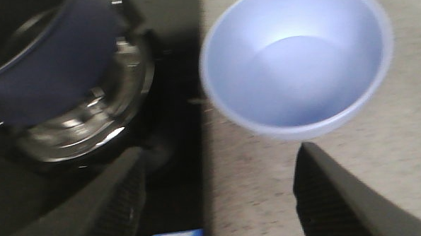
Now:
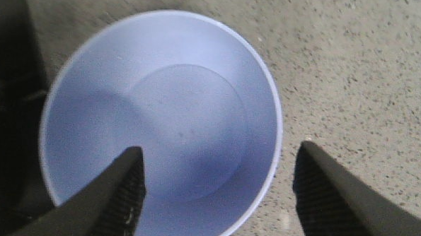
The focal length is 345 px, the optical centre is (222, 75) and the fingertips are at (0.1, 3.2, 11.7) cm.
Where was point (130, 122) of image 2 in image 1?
[257, 73]
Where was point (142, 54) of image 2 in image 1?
[278, 17]
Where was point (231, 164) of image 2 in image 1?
[333, 113]
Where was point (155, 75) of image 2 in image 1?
[283, 41]
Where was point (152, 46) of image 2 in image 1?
[286, 14]
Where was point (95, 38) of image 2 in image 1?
out of view
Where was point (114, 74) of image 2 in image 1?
[255, 30]
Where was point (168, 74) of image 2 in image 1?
[293, 41]
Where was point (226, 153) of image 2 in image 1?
[330, 104]
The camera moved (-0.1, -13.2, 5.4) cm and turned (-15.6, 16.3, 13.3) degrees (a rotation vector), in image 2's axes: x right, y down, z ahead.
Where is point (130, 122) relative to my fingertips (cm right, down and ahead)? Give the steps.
In image 1: (257, 73)
Lens distortion: small
Without the rotation = (257, 73) rotated by (15.6, -16.3, -13.3) degrees = (145, -21)
Parallax in y = -21 - 122 = -143 px
Pixels from centre = -21 - 75 = -96 px
Depth = (focal length × move down - pixels from centre × move ahead) / parallax = (345 × (-13.2) - (-96) × 5.4) / (-143) = (-4554 - (-518.4)) / (-143) = -4035.6 / (-143) = 28.2 cm
Right of the camera = (x - centre x) × depth / focal length = (130 - 222) × 28.2 / 345 = -7.5 cm
Down from the camera = (y - centre y) × depth / focal length = (122 - 75) × 28.2 / 345 = 3.8 cm
Offset = (right, down, depth) - fingertips = (-7.5, 3.8, 28.2) - (0.1, 3.2, 11.7) = (-7.6, 0.6, 16.5) cm
Between the fingers? no
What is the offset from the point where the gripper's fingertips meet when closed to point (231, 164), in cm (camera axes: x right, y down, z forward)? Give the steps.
In image 1: (333, 113)
Lens distortion: small
Without the rotation = (333, 113) rotated by (15.6, -16.3, -13.3) degrees = (227, 4)
Parallax in y = 4 - 164 = -160 px
Pixels from centre = 4 - 75 = -71 px
Depth = (focal length × move down - pixels from centre × move ahead) / parallax = (345 × (-13.2) - (-71) × 5.4) / (-160) = (-4554 - (-383.4)) / (-160) = -4170.6 / (-160) = 26.1 cm
Right of the camera = (x - centre x) × depth / focal length = (231 - 222) × 26.1 / 345 = 0.7 cm
Down from the camera = (y - centre y) × depth / focal length = (164 - 75) × 26.1 / 345 = 6.7 cm
Offset = (right, down, depth) - fingertips = (0.7, 6.7, 26.1) - (0.1, 3.2, 11.7) = (0.6, 3.5, 14.4) cm
Between the fingers? no
